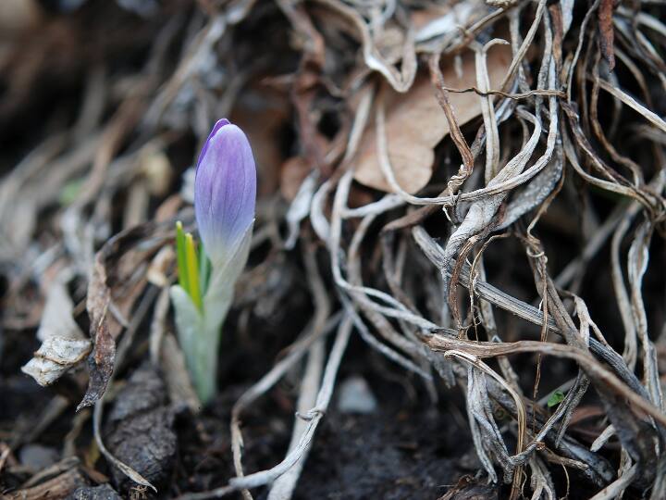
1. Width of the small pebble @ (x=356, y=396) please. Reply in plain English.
Around 9 mm, I'd say.
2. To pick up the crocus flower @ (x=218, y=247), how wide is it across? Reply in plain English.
I'd estimate 15 mm.
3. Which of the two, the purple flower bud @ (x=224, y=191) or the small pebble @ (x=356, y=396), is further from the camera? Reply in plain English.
The small pebble lies farther out.
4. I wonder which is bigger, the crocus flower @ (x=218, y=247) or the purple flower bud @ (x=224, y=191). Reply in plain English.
Going with the crocus flower.
